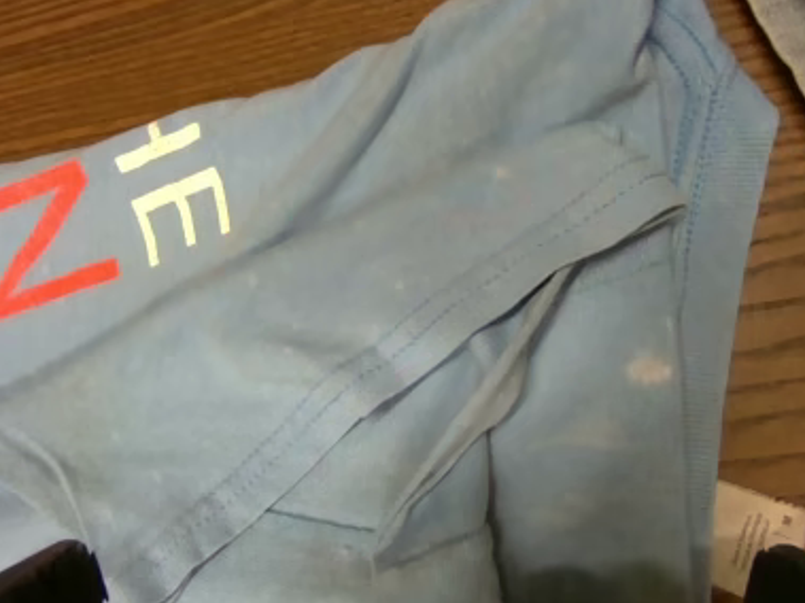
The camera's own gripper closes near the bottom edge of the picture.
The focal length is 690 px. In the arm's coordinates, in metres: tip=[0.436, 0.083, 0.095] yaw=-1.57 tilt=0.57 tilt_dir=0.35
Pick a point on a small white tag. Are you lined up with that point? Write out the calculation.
Small white tag: pixel (757, 523)
Spot straight below the gripper: (496, 496)
Error right in the image ≈ 0.066 m
Error up in the image ≈ -0.007 m
Image right, in the arm's axes = (cos(yaw), sin(yaw)) = (cos(-1.57), sin(-1.57)) = (0.001, -1.000)
Image up, in the arm's axes = (-sin(yaw), cos(yaw)) = (1.000, 0.001)
Move = error right × image right + error up × image up = 0.066 × (0.001, -1.000) + (-0.007) × (1.000, 0.001) = (-0.007, -0.066) m
New position = tip + move = (0.436, 0.083) + (-0.007, -0.066) = (0.429, 0.017) m
Distance to move = √((-0.007)² + (-0.066)²) = 0.066 m
Lined up (within 0.02 m)? 0.066 ≥ 0.02, so no
